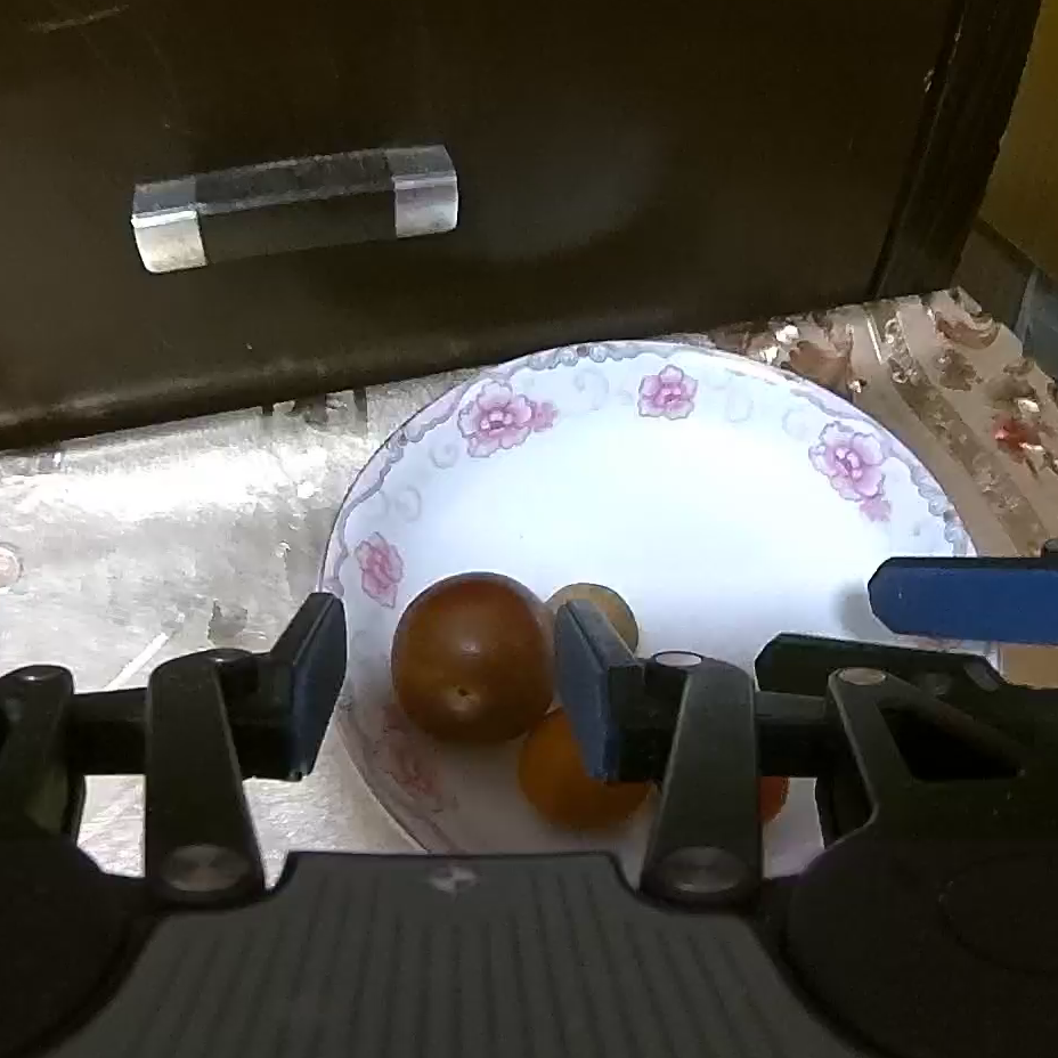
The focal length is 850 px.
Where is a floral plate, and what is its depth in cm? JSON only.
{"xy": [684, 495], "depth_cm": 25.7}
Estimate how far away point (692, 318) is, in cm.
30.6
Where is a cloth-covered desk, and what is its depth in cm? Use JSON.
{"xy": [80, 540], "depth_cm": 24.9}
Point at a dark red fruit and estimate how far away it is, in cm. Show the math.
Pixel: (473, 657)
Endpoints: (471, 572), (471, 746)
Span in pixels = 746 - 572 = 174 px
True span ≈ 4.1 cm
Depth = focal length × true span / span in pixels = 850 × 4.1 / 174 = 20.0 cm
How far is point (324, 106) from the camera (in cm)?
22.1
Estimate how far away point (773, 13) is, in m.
0.227
